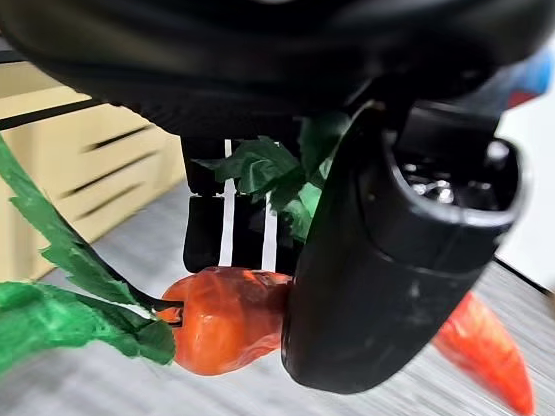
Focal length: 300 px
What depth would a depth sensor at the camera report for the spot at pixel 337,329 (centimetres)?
about 7.1 centimeters
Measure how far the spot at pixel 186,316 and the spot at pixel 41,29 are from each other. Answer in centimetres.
about 7.8 centimeters
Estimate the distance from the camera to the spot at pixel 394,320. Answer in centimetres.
about 6.5 centimeters
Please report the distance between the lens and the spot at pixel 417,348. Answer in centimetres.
about 7.0 centimeters
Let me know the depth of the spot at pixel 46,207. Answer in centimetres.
about 10.2 centimeters
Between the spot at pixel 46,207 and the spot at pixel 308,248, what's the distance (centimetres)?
about 8.9 centimeters
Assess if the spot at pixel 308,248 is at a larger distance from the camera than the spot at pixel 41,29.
yes
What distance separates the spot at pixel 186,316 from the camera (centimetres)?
about 9.6 centimeters
